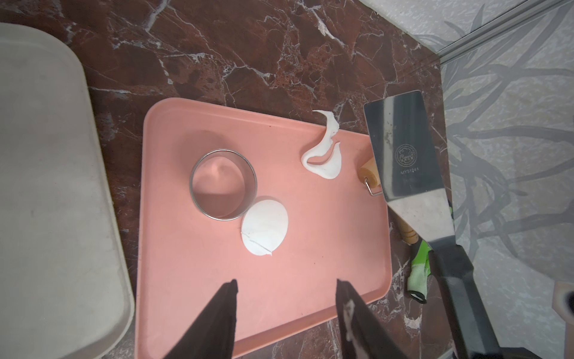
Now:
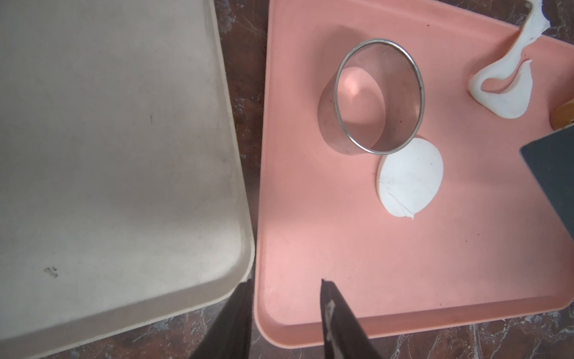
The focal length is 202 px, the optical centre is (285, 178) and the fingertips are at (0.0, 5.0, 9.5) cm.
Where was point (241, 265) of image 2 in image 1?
[123, 321]
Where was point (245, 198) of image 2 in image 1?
[125, 265]
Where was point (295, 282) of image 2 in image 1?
[177, 324]
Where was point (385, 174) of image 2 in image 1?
[246, 227]
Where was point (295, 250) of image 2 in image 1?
[175, 298]
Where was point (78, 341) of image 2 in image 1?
out of view
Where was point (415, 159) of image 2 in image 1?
[267, 213]
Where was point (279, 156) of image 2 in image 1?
[158, 226]
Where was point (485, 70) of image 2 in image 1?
[307, 153]
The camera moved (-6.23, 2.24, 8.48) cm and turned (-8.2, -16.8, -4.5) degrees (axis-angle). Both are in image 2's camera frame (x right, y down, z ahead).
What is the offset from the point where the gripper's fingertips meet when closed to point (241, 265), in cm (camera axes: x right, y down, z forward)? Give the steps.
In image 1: (123, 321)
Lens distortion: small
Without the rotation = (123, 321) rotated by (8.2, 16.8, 4.5) degrees = (204, 255)
Disparity in x = 204 − 241 = -37 px
Pixels from centre = 204 − 285 = -81 px
Depth = (focal length × move right − pixels from centre × move ahead) ÷ disparity = (202 × (-6.23) − (-81) × 8.48) ÷ (-37) = (-1258.46 − (-686.88)) ÷ (-37) = -571.58 ÷ (-37) = 15.4 cm
Right of the camera ≈ -3.4 cm
Down from the camera ≈ 6.2 cm
From the fingertips = (right, down, depth) − fingertips = (-3.4, 6.2, 15.4) − (0.0, 5.0, 9.5) = (-3.4, 1.2, 5.9) cm
Is that point where the fingertips would close? no
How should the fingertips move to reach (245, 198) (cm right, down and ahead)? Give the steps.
In image 1: (125, 265)
Lens distortion: small
Without the rotation = (125, 265) rotated by (8.2, 16.8, 4.5) degrees = (205, 214)
Disparity in x = 205 − 245 = -40 px
Pixels from centre = 205 − 285 = -80 px
Depth = (focal length × move right − pixels from centre × move ahead) ÷ disparity = (202 × (-6.23) − (-80) × 8.48) ÷ (-40) = (-1258.46 − (-678.4)) ÷ (-40) = -580.06 ÷ (-40) = 14.5 cm
Right of the camera = (x − centre x) × depth ÷ focal length = (245 − 285) × 14.5 ÷ 202 = -2.9 cm
Down from the camera = (y − centre y) × depth ÷ focal length = (198 − 178) × 14.5 ÷ 202 = 1.4 cm
From the fingertips = (right, down, depth) − fingertips = (-2.9, 1.4, 14.5) − (0.0, 5.0, 9.5) = (-2.9, -3.6, 5.0) cm
Is that point where the fingertips would close? no
